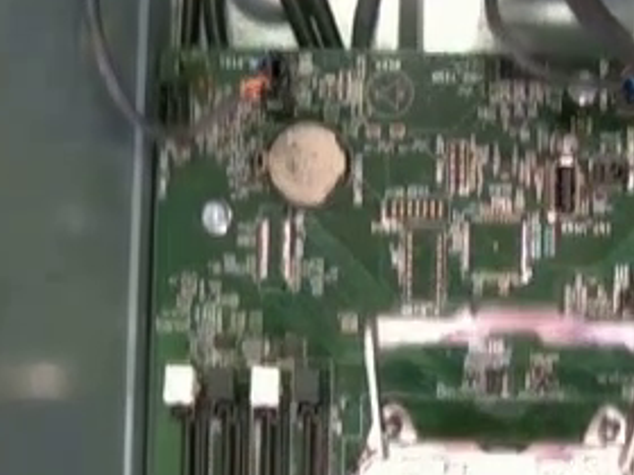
Q: depth from camera for the surface at <247, 473>
Use meters.
A: 0.240 m
Q: If I'm looking through this camera, how far away is the surface at <573, 417> in meters?
A: 0.229 m
Q: What's the distance from my viewpoint to the surface at <177, 351> in meters?
A: 0.244 m
Q: Quick one: the surface at <7, 299> or the surface at <519, 227>, which is farther out from the camera?
A: The surface at <519, 227>
Q: Work out how far the surface at <415, 245> is from the camera's viewpoint. Use meters.
A: 0.234 m
Q: Would the surface at <159, 365> be more than 0.1 m from the camera in this shot? Reply YES or NO.
A: YES
